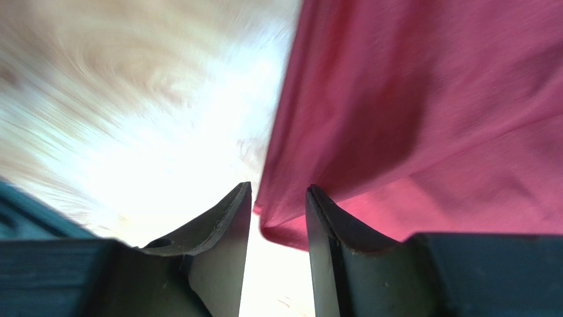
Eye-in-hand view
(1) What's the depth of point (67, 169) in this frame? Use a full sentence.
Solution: From the lens, point (67, 169) is about 22.8 cm away.
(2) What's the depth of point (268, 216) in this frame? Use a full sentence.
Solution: From the lens, point (268, 216) is about 18.9 cm away.
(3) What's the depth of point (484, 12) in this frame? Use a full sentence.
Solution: From the lens, point (484, 12) is about 10.9 cm away.
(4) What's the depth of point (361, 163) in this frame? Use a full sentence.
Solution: From the lens, point (361, 163) is about 15.3 cm away.
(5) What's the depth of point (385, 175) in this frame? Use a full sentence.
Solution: From the lens, point (385, 175) is about 15.2 cm away.
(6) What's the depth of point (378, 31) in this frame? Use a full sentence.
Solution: From the lens, point (378, 31) is about 12.2 cm away.
